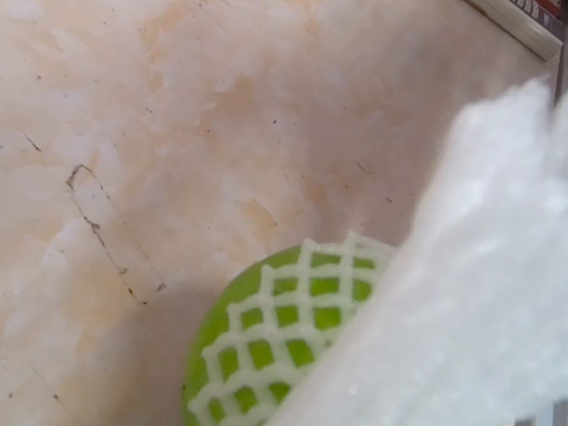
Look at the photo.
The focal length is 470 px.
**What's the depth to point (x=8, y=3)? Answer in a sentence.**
Looking through the camera, point (x=8, y=3) is about 206 mm away.

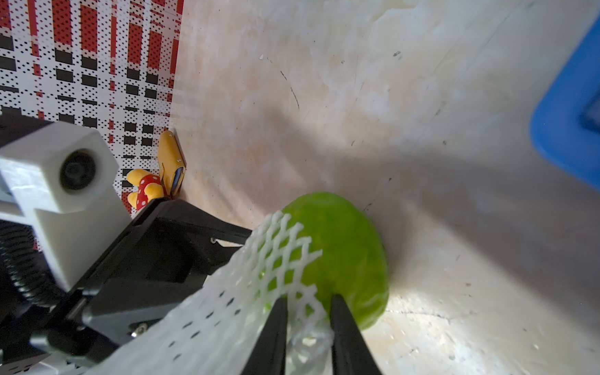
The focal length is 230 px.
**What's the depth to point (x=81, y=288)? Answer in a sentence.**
Looking through the camera, point (x=81, y=288) is about 135 mm away.

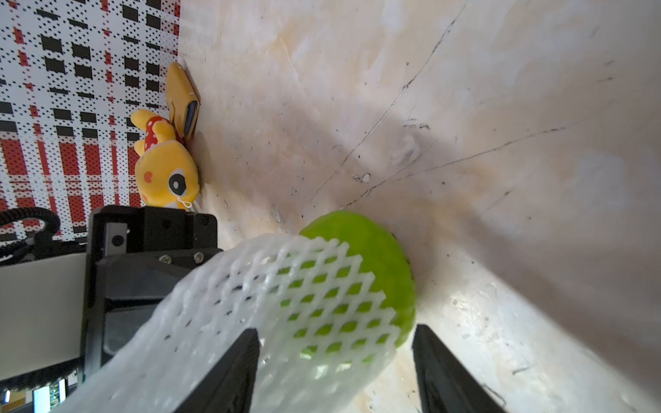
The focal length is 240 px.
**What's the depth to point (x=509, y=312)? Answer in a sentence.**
Looking through the camera, point (x=509, y=312) is about 114 mm away.

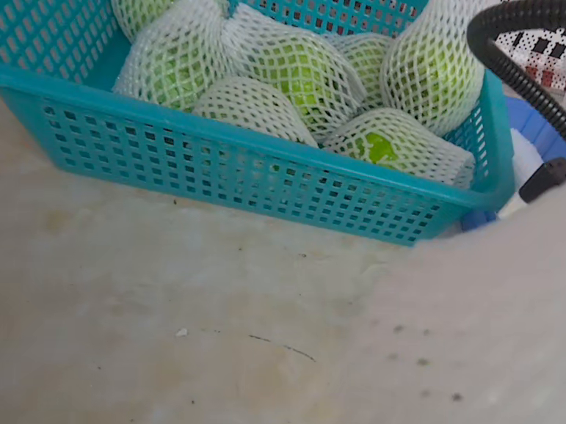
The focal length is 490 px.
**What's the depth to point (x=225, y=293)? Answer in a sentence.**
Looking through the camera, point (x=225, y=293) is about 378 mm away.

